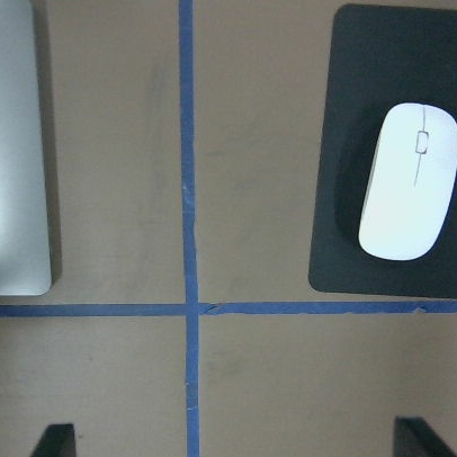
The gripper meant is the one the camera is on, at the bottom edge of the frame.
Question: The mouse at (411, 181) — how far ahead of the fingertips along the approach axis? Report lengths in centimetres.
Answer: 21.2

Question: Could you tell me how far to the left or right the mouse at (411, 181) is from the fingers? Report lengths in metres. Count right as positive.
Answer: 0.140

